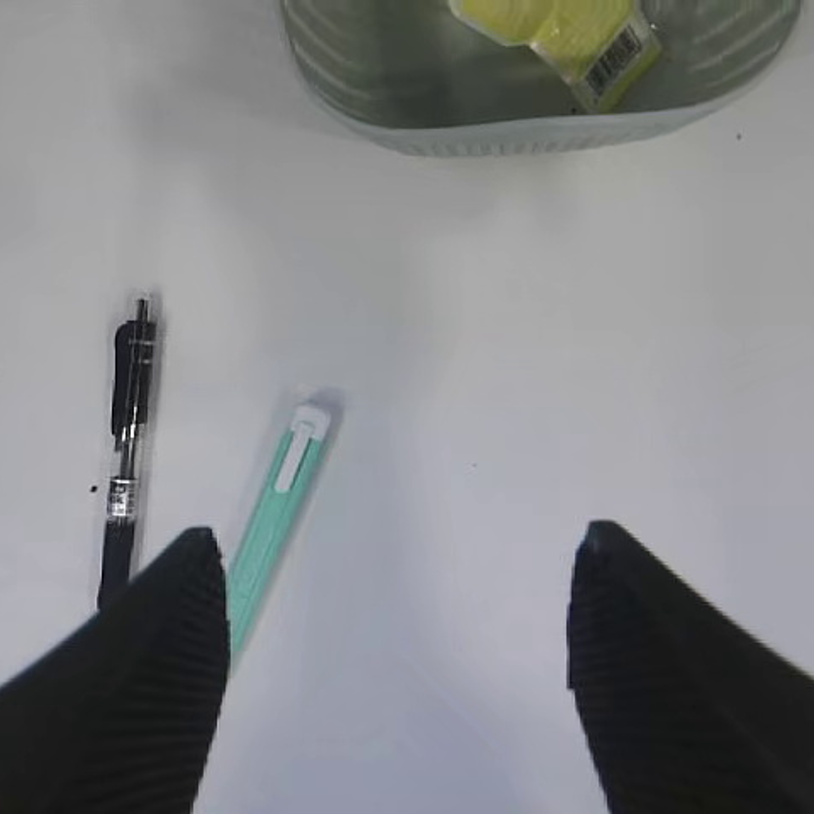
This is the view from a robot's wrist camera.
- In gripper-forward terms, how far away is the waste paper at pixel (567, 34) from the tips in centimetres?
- 22.2 centimeters.
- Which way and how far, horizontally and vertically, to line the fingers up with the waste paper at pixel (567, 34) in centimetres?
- Right: 6.8 centimeters and up: 6.0 centimeters.
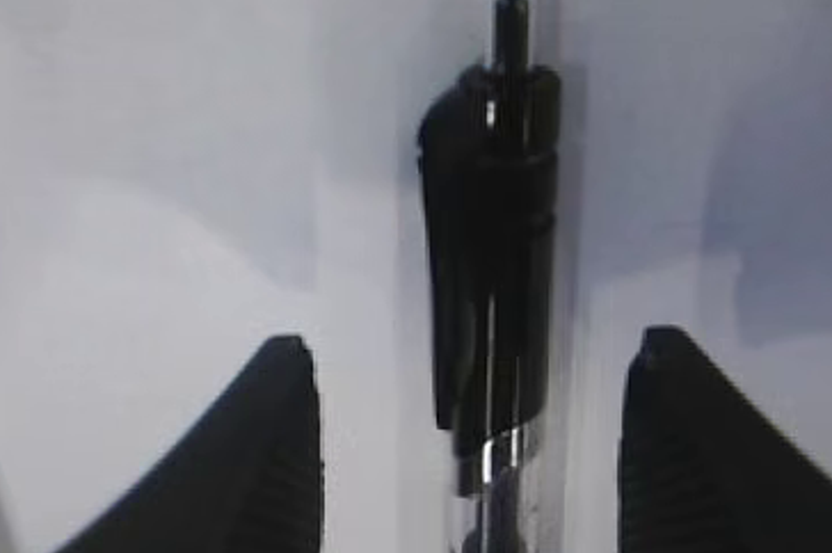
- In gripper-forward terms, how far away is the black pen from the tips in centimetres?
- 0.8 centimeters.
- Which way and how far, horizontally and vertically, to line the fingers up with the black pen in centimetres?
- Right: 0.4 centimeters and down: 0.8 centimeters.
